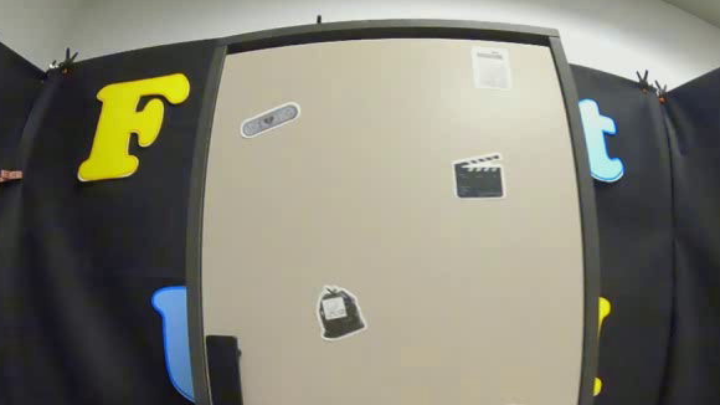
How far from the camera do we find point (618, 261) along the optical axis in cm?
89.2

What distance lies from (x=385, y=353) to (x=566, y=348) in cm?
16.7

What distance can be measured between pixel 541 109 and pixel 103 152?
0.919 meters

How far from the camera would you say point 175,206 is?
2.706 ft

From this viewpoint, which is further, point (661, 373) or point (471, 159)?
point (661, 373)

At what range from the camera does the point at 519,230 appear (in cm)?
34.1

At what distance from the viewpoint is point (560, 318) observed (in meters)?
0.319

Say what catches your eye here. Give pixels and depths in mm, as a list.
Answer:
- shoe cabinet (394, 307): 334 mm
- black vertical handle (225, 394): 316 mm

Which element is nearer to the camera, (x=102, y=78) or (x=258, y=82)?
(x=258, y=82)

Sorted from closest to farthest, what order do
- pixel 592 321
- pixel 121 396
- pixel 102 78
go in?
pixel 592 321 < pixel 121 396 < pixel 102 78

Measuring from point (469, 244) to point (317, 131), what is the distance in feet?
0.599

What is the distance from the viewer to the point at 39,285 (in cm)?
68.9

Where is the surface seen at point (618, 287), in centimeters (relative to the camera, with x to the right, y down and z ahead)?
(66.3, 22.3, 87.2)

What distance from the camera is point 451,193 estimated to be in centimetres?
35.4

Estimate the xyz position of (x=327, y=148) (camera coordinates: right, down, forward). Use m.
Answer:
(-0.030, -0.058, 0.372)

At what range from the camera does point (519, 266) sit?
33.4 centimetres

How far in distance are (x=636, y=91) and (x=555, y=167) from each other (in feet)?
3.346

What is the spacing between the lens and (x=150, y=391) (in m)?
0.686
